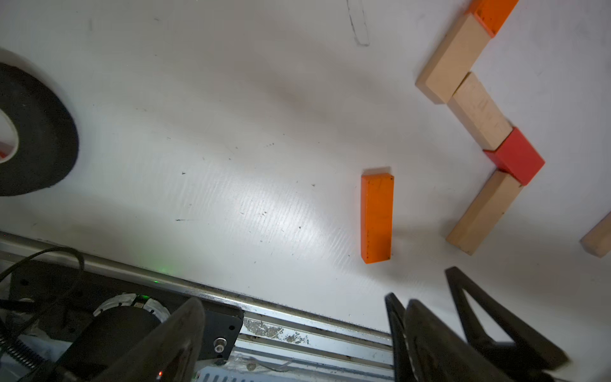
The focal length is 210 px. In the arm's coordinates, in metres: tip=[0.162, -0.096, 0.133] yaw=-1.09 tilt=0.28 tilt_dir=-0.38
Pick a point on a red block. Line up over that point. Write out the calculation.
Red block: pixel (516, 157)
Spot straight below the gripper: (278, 209)
Gap right in the picture ≈ 0.239 m
Gap up in the picture ≈ 0.042 m
Picture right, in the arm's axes = (cos(yaw), sin(yaw)) = (cos(-1.09), sin(-1.09)) = (0.462, -0.887)
Picture up, in the arm's axes = (-sin(yaw), cos(yaw)) = (0.887, 0.462)
Move = gap right · picture right + gap up · picture up = 0.239 · (0.462, -0.887) + 0.042 · (0.887, 0.462) = (0.148, -0.193) m
Goal = tip + move = (0.162, -0.096) + (0.148, -0.193) = (0.310, -0.289) m
Length of the move = √(0.148² + (-0.193)²) = 0.243 m
Lined up before moving (within 0.02 m)? 0.243 ≥ 0.02, so no
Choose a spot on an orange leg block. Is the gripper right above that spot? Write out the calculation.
Orange leg block: pixel (376, 185)
Spot straight below the gripper: (278, 209)
Gap right in the picture ≈ 0.092 m
Gap up in the picture ≈ 0.021 m
Picture right, in the arm's axes = (cos(yaw), sin(yaw)) = (cos(-1.09), sin(-1.09)) = (0.462, -0.887)
Picture up, in the arm's axes = (-sin(yaw), cos(yaw)) = (0.887, 0.462)
Move = gap right · picture right + gap up · picture up = 0.092 · (0.462, -0.887) + 0.021 · (0.887, 0.462) = (0.061, -0.072) m
Goal = tip + move = (0.162, -0.096) + (0.061, -0.072) = (0.223, -0.168) m
Length of the move = √(0.061² + (-0.072)²) = 0.094 m
Lined up (within 0.02 m)? 0.094 ≥ 0.02, so no
